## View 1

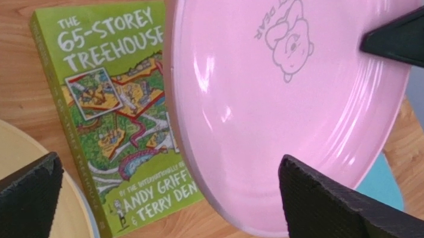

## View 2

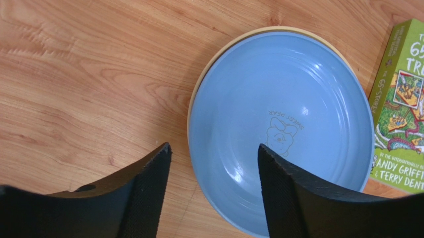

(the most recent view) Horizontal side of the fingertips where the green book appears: right
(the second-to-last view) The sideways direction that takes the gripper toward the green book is left.
